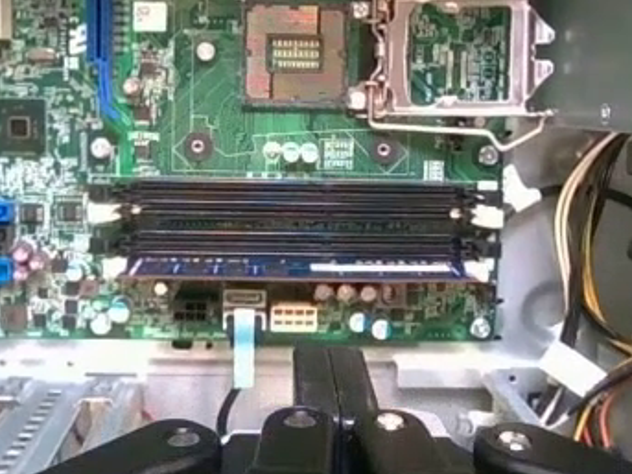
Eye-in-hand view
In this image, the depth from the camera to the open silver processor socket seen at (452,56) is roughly 292 millimetres.
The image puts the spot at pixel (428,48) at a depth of 290 millimetres.
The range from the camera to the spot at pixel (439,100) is 284 millimetres.
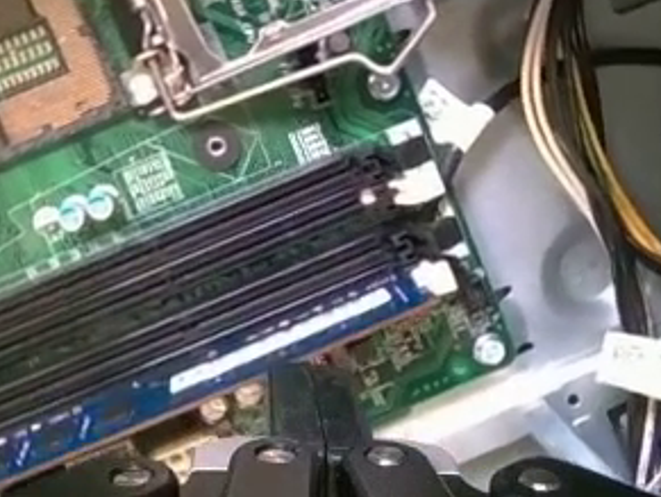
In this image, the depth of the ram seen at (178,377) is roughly 206 millimetres.
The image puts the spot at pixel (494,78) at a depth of 230 millimetres.
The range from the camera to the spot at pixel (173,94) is 207 millimetres.
